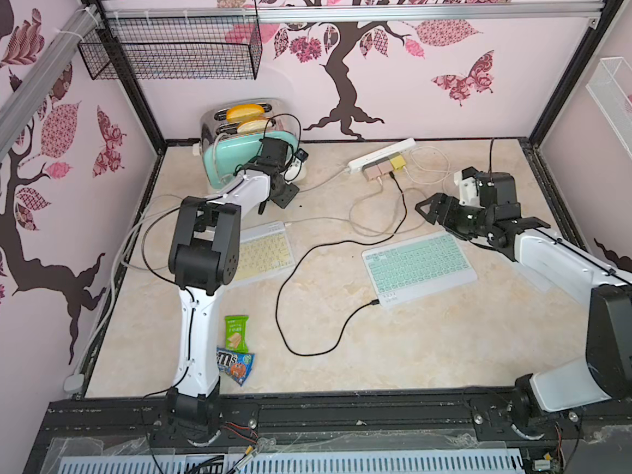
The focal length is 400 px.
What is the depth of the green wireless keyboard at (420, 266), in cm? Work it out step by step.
Endpoints: (412, 238), (427, 295)
Actual size ≈ 14.5 cm
Size in pixels = √((427 − 412)² + (295 − 238)²) = 59 px
Depth = focal length × actual size / size in pixels = 400 × 14.5 / 59 = 98.3 cm
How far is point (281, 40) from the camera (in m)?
1.03
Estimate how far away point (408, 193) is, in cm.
110.6
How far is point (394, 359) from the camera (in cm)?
83.0
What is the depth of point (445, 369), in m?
0.82
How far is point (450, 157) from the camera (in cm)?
119.0
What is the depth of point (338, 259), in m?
0.97
